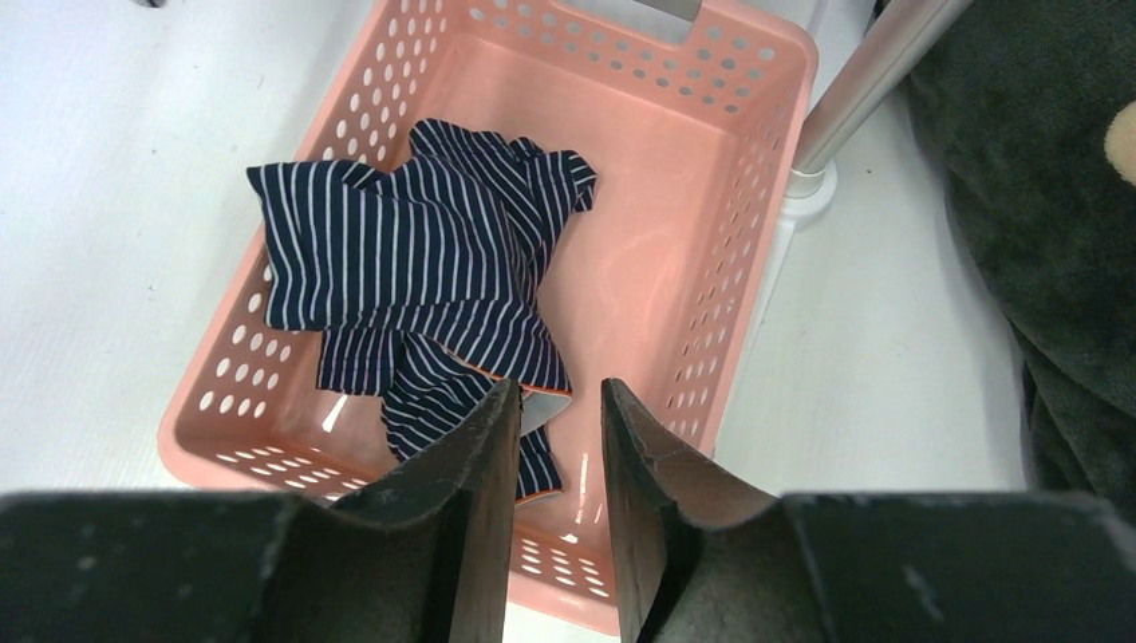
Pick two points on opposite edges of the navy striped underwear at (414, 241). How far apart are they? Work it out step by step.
True size ≈ 16.9 cm
Edges: (391, 446), (428, 120)
Size in pixels = √((428 - 391)² + (446 - 120)²) = 328 px
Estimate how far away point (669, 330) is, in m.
0.332
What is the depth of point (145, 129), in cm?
33.0
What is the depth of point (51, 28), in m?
0.337
